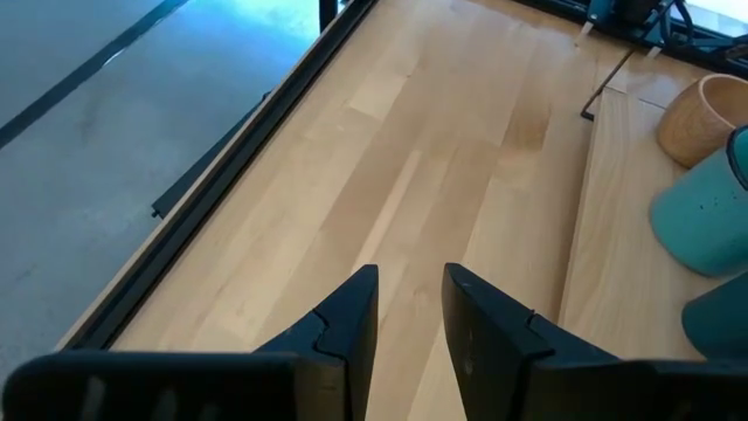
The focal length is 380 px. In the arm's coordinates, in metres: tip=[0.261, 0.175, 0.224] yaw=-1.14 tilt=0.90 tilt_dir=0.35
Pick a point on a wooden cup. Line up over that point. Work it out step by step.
Wooden cup: pixel (707, 110)
Going straight down, the gripper lands at: (362, 387)
Offset right in the picture ≈ 0.327 m
Offset up in the picture ≈ 0.238 m
Picture right, in the arm's axes = (cos(yaw), sin(yaw)) = (cos(-1.14), sin(-1.14)) = (0.418, -0.909)
Picture up, in the arm's axes = (-sin(yaw), cos(yaw)) = (0.909, 0.418)
Move = offset right × picture right + offset up × picture up = 0.327 × (0.418, -0.909) + 0.238 × (0.909, 0.418) = (0.353, -0.198) m
Target = tip + move = (0.261, 0.175) + (0.353, -0.198) = (0.614, -0.023) m
Length of the move = √(0.353² + (-0.198)²) = 0.405 m
Lined up before moving (within 0.02 m)? 0.405 ≥ 0.02, so no
